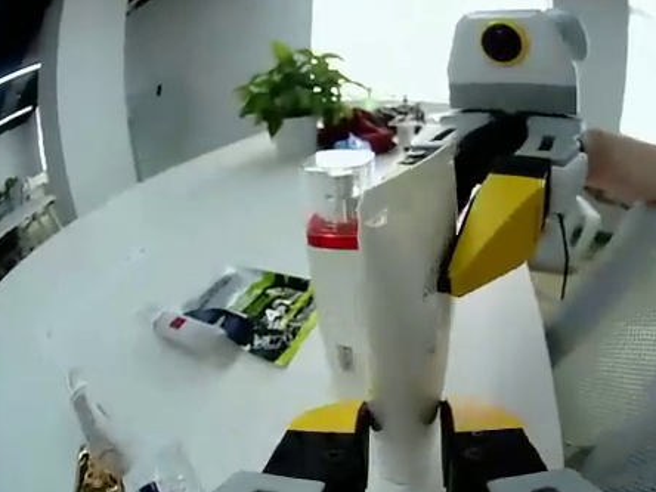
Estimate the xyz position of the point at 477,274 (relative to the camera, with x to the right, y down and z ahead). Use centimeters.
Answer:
(4.2, 0.8, 8.1)

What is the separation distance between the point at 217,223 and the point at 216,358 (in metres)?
0.32

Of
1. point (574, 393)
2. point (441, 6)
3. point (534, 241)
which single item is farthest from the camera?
point (441, 6)

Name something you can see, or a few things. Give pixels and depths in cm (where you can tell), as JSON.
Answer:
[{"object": "white cream tube", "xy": [404, 303], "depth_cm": 8.3}, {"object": "white table", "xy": [113, 303]}, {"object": "red-collared clear-capped bottle", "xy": [334, 274]}]

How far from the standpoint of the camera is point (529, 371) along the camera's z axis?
0.20 metres

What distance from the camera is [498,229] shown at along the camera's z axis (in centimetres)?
8.0

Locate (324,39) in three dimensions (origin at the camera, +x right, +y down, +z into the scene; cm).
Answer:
(-11.1, -152.9, 196.8)

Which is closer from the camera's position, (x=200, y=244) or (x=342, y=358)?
(x=342, y=358)

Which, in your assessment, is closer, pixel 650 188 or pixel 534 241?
pixel 534 241

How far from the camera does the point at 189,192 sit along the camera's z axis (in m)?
0.75

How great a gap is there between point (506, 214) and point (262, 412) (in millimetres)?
215

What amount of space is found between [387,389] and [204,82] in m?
2.97

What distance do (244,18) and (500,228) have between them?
281.3cm

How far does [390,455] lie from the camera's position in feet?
0.35

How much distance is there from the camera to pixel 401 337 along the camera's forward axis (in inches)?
3.38

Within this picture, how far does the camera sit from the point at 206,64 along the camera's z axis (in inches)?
89.95

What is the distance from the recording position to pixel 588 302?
0.20m

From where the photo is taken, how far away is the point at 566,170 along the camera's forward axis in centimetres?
9.3
